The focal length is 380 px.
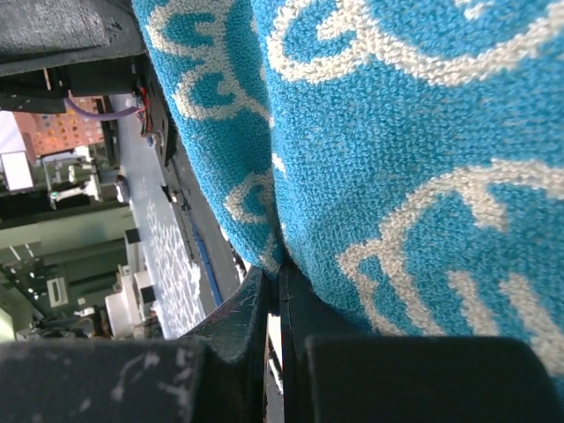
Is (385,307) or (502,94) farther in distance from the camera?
(385,307)

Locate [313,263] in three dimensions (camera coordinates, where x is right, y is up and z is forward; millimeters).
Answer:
(8, -13, 96)

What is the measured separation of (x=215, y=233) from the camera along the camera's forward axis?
0.264 m

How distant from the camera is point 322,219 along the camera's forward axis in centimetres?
8.8

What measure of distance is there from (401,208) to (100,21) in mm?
120

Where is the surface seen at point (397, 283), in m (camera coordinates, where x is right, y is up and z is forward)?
(0.024, -0.015, 0.079)

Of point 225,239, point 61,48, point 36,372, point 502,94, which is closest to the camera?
point 36,372

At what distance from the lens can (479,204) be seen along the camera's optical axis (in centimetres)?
6.1

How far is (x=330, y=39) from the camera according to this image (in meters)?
0.073

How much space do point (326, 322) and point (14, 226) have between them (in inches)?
175.82

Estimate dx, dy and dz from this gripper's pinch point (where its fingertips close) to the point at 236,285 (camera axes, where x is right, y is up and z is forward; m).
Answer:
(-0.028, -0.026, 0.096)

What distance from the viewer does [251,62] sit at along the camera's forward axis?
0.343 ft

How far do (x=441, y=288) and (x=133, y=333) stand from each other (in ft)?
3.112

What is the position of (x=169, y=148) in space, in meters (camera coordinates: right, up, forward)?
(-0.092, 0.051, 0.313)

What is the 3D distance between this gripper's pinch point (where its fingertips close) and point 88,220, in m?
4.322

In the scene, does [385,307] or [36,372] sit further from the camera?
[385,307]

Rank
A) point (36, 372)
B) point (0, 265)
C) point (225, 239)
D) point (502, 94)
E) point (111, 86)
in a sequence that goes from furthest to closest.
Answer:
point (0, 265)
point (111, 86)
point (225, 239)
point (502, 94)
point (36, 372)

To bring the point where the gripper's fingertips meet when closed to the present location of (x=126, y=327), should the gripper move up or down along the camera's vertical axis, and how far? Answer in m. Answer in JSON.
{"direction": "down", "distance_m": 0.254}

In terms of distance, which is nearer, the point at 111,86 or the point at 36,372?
the point at 36,372

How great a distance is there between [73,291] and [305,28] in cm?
463.2

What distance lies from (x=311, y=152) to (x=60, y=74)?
291 millimetres

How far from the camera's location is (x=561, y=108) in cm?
4.9

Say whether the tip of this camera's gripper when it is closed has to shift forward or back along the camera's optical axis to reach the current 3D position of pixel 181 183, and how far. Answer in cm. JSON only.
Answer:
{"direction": "forward", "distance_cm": 17.0}

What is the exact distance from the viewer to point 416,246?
0.073 meters

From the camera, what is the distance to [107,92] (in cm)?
32.1

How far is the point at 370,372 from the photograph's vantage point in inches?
1.24
